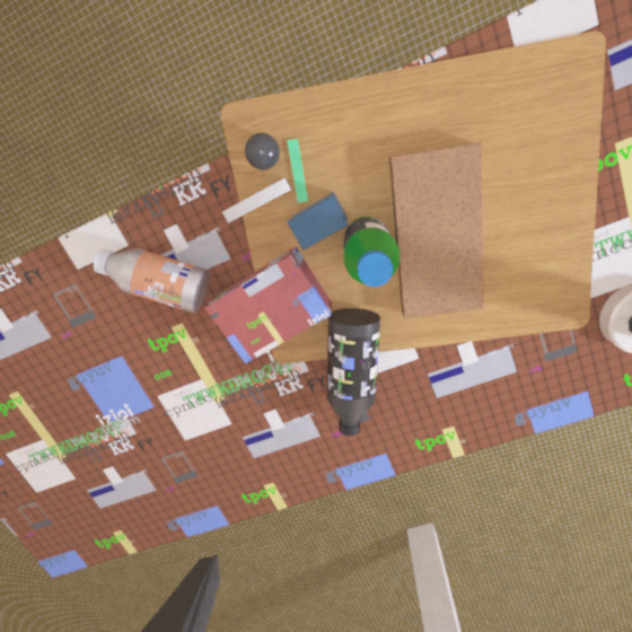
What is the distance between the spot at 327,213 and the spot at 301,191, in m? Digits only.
0.08
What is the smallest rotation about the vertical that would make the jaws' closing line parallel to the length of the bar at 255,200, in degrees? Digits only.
25
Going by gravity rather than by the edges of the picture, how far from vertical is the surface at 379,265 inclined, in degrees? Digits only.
90
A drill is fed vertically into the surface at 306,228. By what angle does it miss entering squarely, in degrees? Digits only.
0
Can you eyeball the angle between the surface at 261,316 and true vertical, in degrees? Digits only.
90
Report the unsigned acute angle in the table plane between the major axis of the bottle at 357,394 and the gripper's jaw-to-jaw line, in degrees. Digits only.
88
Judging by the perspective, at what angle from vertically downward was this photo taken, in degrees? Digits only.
20
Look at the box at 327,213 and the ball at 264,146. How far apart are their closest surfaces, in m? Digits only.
0.06
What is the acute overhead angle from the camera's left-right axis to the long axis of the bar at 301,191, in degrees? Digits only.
81
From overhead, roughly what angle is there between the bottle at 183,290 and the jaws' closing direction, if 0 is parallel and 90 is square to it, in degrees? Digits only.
19
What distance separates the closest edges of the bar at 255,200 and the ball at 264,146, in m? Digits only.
0.02
